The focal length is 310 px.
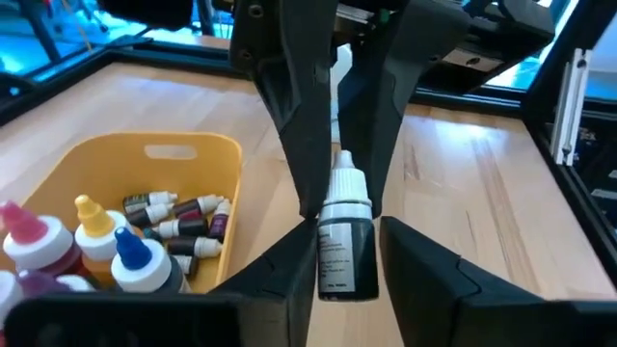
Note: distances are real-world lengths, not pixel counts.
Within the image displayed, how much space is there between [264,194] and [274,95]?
0.23m

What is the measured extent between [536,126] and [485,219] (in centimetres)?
24.7

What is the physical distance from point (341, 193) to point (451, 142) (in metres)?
0.40

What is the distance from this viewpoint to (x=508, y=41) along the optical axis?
14.1cm

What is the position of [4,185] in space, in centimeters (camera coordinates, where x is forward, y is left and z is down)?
(33.8, 33.5, 0.9)

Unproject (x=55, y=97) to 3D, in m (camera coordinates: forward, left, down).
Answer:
(0.479, 0.397, -0.124)

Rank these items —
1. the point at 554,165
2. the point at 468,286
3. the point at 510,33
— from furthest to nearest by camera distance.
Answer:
the point at 554,165, the point at 510,33, the point at 468,286

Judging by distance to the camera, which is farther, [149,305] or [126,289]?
[126,289]

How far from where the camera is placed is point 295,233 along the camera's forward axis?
0.09 meters

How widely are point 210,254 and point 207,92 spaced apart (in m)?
0.34

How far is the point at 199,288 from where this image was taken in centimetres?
26.2

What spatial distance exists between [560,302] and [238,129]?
0.44 m

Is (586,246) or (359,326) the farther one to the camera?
(586,246)

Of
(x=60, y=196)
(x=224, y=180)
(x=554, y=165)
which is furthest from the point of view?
(x=554, y=165)

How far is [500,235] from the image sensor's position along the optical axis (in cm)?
32.5

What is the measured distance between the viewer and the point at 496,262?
0.30 m

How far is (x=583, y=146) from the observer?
492mm

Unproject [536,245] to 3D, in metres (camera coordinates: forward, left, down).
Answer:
(0.318, -0.231, 0.070)

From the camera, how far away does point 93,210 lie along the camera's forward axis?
16.9cm

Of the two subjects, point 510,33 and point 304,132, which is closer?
point 304,132

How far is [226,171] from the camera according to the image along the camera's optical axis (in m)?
0.30

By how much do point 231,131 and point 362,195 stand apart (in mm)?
362

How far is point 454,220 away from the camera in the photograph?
1.105 feet
